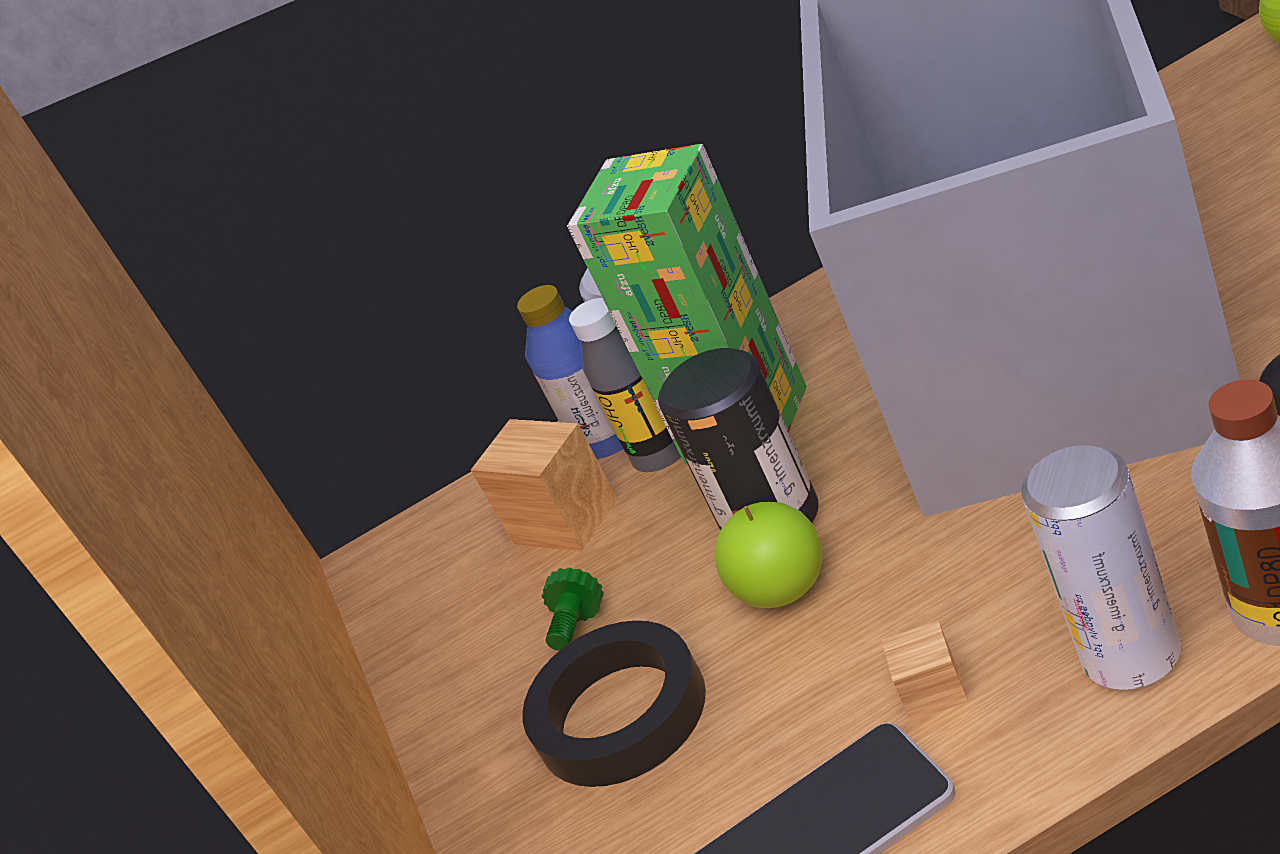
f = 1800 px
Taking depth into account, the can at (1102, 566) and the bottle at (621, 389) are 415 millimetres apart.
The can at (1102, 566) sits 888 millimetres from the camera.
Between the bolt at (569, 603) and the spot at pixel (981, 202), the one that comes first in depth is the spot at pixel (981, 202).
